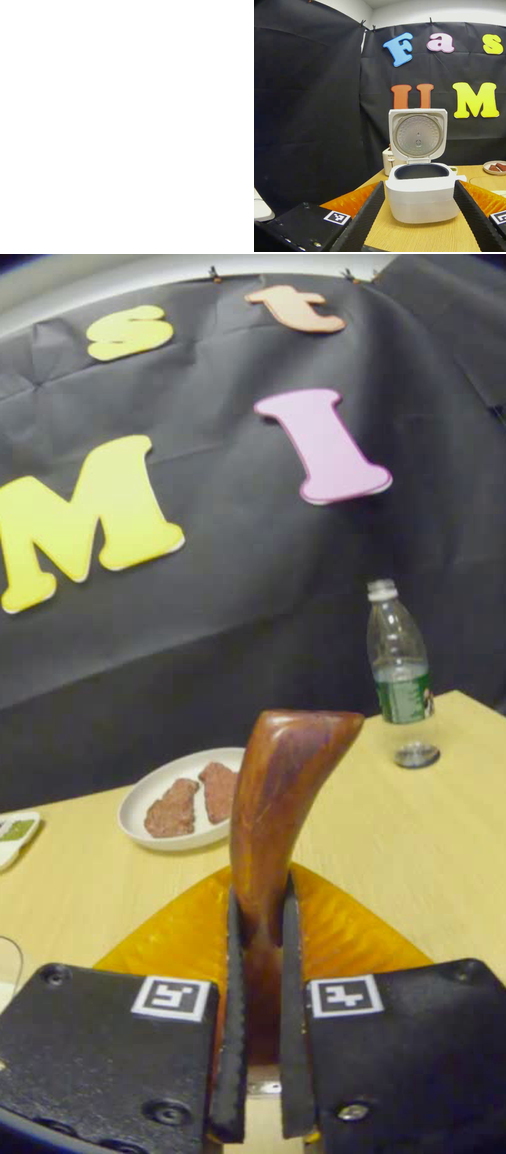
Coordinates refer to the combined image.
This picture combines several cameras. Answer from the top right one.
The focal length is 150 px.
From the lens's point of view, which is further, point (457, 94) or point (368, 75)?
point (368, 75)

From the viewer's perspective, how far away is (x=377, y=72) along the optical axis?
1.037 metres

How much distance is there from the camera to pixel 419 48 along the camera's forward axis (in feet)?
3.049

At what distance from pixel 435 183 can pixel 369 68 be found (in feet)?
3.313

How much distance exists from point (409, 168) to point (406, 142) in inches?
4.64

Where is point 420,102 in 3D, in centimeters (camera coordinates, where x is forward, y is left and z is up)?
(95.0, -27.2, 18.8)

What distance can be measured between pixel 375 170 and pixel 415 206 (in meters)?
0.802

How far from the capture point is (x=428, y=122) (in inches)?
19.79

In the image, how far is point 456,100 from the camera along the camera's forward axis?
0.842m

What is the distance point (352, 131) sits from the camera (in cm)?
100.5

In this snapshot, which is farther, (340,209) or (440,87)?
(440,87)

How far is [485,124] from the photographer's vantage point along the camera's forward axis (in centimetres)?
75.7

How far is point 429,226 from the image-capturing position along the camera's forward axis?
309 mm

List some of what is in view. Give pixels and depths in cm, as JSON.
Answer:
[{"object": "white rice cooker", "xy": [419, 200], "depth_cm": 29.4}]

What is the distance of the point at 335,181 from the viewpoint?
2.851 ft

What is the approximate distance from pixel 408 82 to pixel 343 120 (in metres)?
0.543

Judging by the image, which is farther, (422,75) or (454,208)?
(422,75)

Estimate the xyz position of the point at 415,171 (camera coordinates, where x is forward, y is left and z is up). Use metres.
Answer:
(0.534, -0.132, -0.209)
